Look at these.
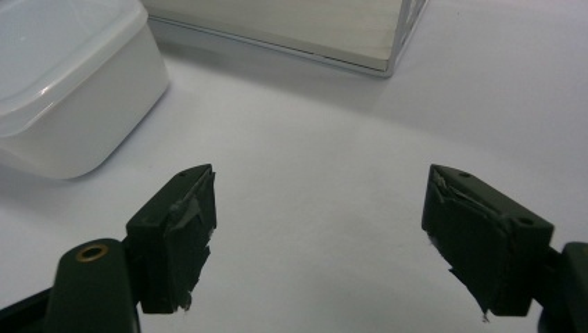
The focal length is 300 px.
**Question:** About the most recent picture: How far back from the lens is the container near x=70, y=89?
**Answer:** 15.4 centimeters.

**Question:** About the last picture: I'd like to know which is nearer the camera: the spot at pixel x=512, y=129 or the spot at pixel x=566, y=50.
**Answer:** The spot at pixel x=512, y=129.

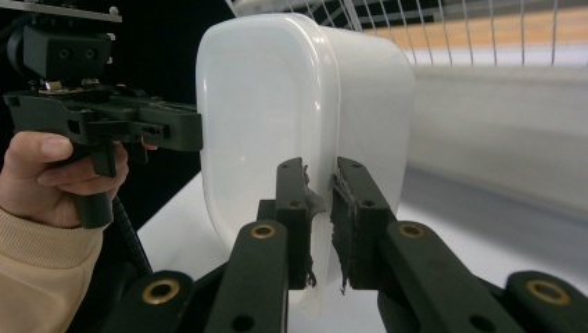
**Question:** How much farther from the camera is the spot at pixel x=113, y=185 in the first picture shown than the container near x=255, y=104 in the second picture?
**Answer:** 3.3 centimeters.

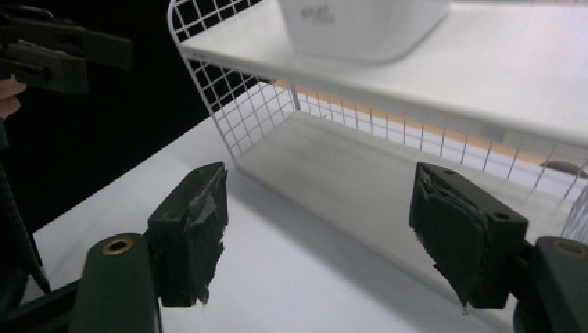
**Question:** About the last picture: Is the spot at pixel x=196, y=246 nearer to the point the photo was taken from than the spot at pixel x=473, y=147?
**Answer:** Yes.

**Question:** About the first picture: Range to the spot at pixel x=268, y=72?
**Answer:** 24.6 centimeters.

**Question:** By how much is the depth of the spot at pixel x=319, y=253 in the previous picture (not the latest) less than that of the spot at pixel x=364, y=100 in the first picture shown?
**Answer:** 11.3 centimeters.

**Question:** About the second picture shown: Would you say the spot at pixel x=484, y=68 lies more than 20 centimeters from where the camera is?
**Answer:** Yes.

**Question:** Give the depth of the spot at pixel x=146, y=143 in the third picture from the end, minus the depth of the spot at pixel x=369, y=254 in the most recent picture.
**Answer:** -11.8 centimeters.

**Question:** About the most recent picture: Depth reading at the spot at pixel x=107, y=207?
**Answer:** 49.1 centimeters.

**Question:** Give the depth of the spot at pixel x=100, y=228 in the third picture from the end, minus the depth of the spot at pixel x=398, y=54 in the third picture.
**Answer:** -3.4 centimeters.

